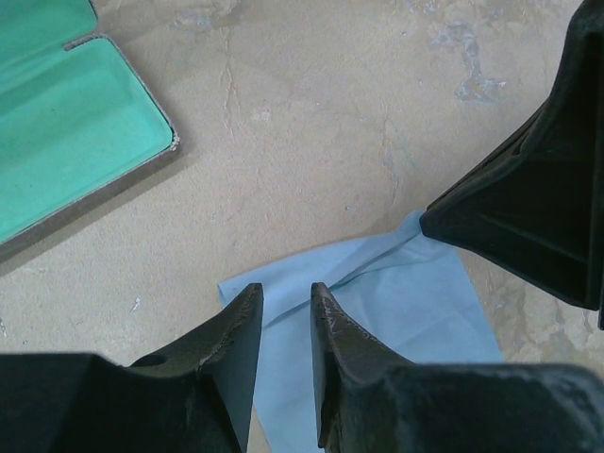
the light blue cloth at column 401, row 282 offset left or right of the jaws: 6.1 cm right.
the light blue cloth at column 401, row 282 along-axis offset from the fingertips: 3.3 cm.
